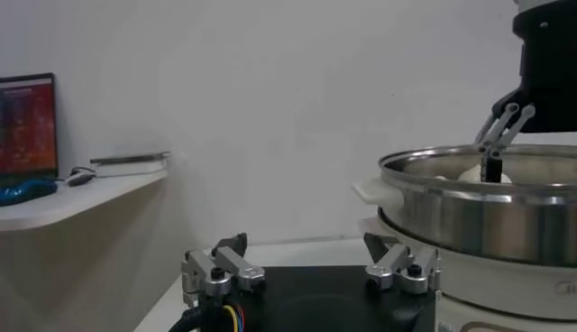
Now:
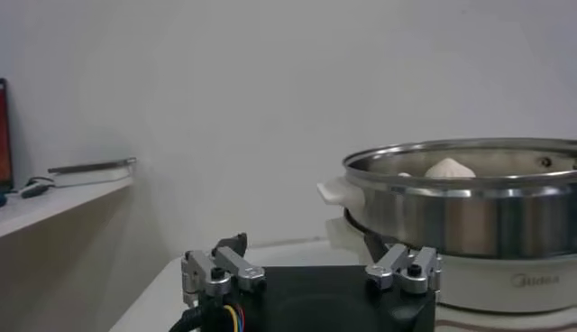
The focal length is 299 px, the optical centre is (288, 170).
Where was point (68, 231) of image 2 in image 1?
[105, 219]
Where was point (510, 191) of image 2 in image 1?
[554, 199]
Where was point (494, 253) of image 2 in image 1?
[535, 259]
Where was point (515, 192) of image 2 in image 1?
[558, 200]
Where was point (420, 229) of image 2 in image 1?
[457, 232]
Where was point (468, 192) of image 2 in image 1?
[508, 198]
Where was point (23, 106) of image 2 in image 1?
[70, 100]
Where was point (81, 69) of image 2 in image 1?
[123, 66]
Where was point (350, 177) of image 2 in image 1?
[386, 177]
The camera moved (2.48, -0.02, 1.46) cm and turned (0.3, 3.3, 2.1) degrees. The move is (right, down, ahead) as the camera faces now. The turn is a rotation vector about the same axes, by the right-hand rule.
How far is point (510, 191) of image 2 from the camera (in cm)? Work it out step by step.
Same point in image 1: (554, 199)
Lens distortion: small
With the camera's turn undone = (554, 199) rotated by (-0.3, -3.3, -2.1) degrees = (526, 190)
Shift in x = 526 - 510 = 16 px
Pixels from centre = 526 - 288 = 238 px
Depth = (focal length * move right - pixels from centre * move ahead) / shift = (299 * 2.48 - 238 * 1.46) / 16 = (741.52 - 347.48) / 16 = 394.04 / 16 = 24.6 cm
